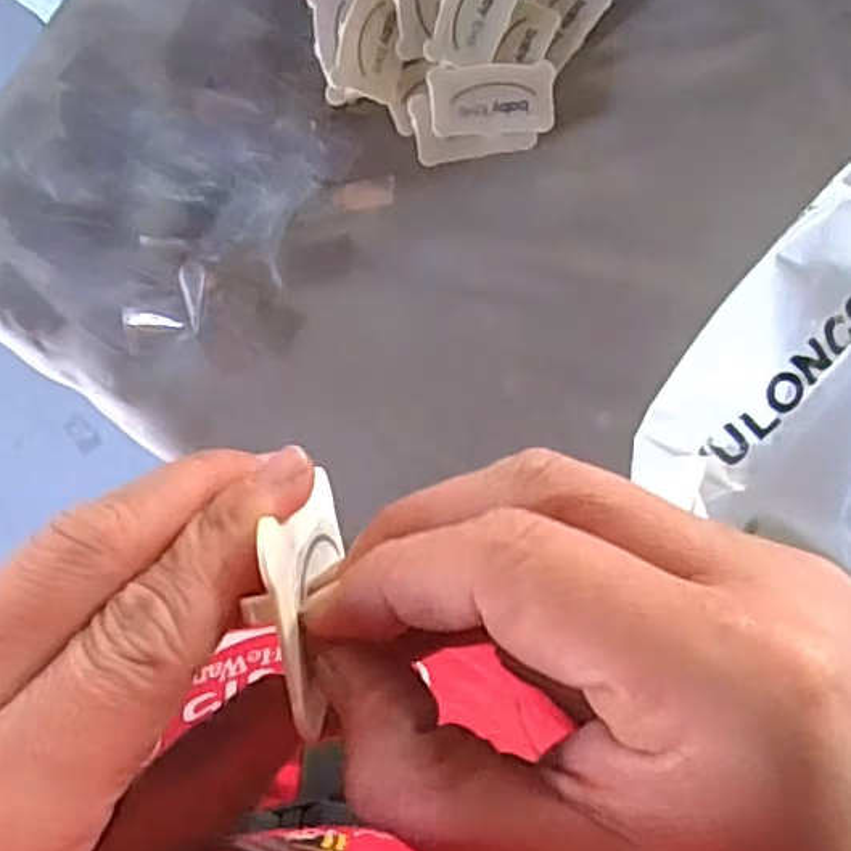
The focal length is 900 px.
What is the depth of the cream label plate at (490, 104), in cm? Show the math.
Opposite edges: (429, 102), (553, 97)
Actual span: about 7.5 cm
Span in the image = sqrt((553 - 429)^2 + (102 - 97)^2) = 124 px
Depth = focal length * actual span / span in the image = 900 * 7.5 / 124 = 54.4 cm
